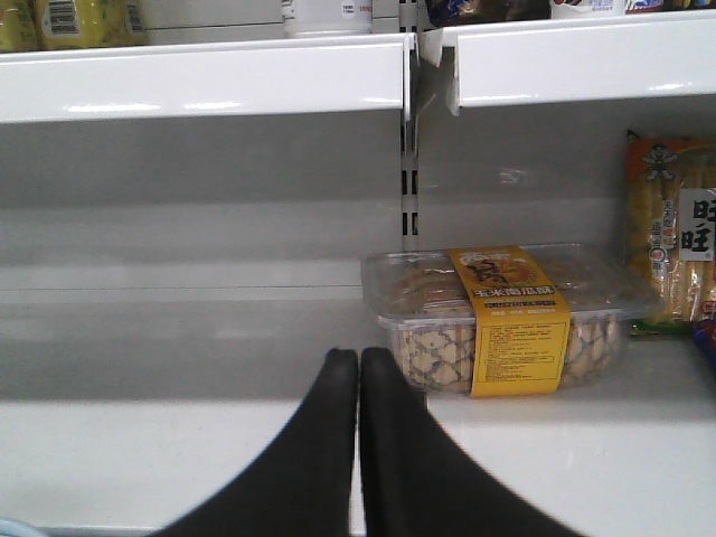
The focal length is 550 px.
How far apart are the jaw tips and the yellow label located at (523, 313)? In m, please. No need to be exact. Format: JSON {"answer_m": 0.34}
